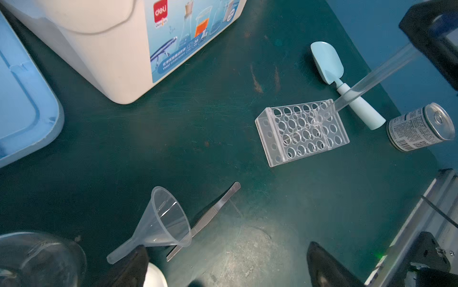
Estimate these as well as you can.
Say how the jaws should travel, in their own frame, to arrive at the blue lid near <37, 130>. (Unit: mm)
left by 188; up by 36; forward by 95
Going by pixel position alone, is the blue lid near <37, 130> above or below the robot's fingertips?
above
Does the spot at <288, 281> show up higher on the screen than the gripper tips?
no
